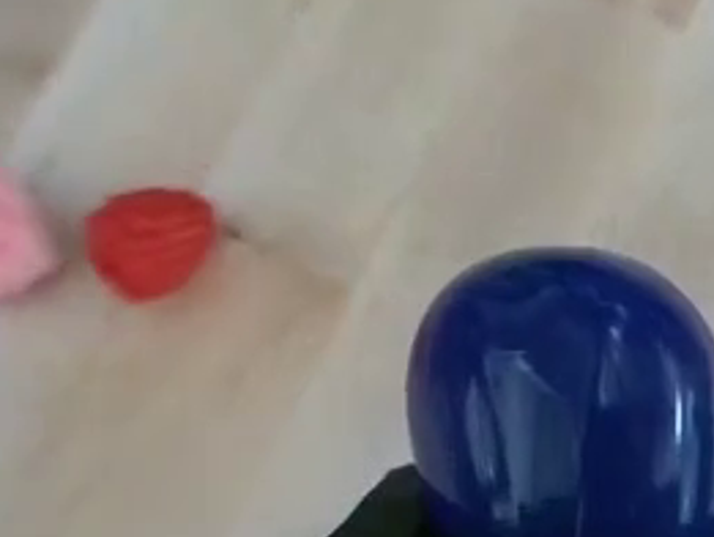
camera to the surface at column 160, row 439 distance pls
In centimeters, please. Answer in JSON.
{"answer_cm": 19.6}
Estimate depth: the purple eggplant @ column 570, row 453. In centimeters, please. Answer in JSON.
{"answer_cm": 7.8}
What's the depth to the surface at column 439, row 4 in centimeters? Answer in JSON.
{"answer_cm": 22.5}
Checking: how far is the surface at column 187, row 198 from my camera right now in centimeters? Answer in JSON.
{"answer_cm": 19.9}
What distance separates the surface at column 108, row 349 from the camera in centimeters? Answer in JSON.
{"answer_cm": 20.4}
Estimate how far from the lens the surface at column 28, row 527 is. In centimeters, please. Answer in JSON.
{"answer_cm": 19.2}
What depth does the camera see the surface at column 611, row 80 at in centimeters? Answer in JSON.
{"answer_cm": 21.3}
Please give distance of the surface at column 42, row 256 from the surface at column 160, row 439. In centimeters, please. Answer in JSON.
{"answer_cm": 4.6}
